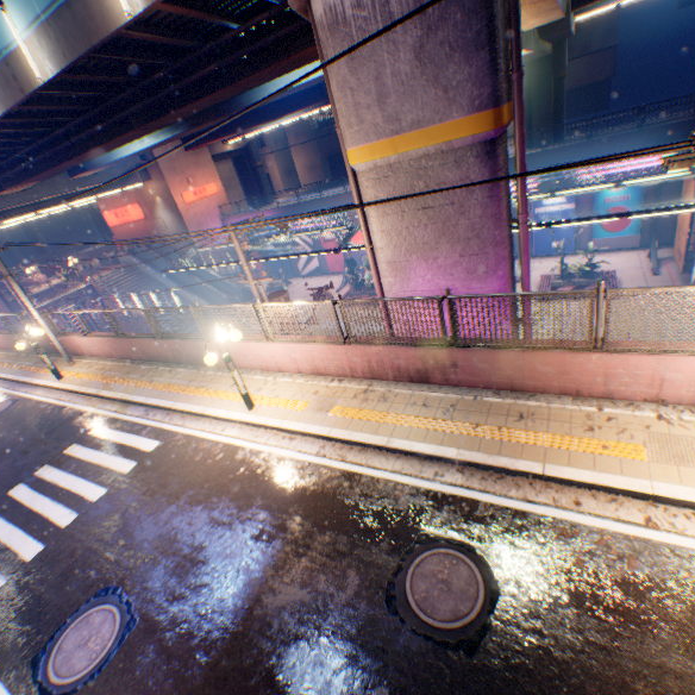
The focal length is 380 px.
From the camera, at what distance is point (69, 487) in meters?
9.41

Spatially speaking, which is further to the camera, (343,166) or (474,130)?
(343,166)

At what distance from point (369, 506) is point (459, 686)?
107 inches

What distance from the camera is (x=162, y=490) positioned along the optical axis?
27.6 feet

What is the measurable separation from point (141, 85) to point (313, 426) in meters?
14.8

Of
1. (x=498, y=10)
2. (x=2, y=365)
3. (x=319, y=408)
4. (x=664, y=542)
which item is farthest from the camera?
(x=2, y=365)

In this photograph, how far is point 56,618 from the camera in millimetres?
6421

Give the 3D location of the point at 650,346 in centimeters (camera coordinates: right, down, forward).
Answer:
(514, -1, 650)

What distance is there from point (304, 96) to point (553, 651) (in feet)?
109

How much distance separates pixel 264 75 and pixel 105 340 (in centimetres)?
1158

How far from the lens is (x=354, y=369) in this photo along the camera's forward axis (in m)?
9.62

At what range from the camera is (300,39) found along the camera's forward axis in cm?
1131

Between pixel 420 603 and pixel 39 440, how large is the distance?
1248cm

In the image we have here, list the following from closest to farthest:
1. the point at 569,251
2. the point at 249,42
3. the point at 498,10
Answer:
the point at 498,10, the point at 249,42, the point at 569,251

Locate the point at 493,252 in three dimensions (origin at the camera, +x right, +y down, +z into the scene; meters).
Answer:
(3.13, -2.04, 8.17)

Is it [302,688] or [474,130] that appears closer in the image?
[302,688]

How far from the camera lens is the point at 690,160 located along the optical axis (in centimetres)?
423

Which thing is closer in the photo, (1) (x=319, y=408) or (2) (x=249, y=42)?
(1) (x=319, y=408)

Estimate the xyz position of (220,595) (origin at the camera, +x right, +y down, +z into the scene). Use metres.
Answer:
(-1.99, 3.89, 6.01)

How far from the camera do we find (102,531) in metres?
7.84

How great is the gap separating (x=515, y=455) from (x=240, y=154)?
47592mm

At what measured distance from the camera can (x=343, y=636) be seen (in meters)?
5.10

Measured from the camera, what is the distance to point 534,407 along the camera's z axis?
24.2 feet
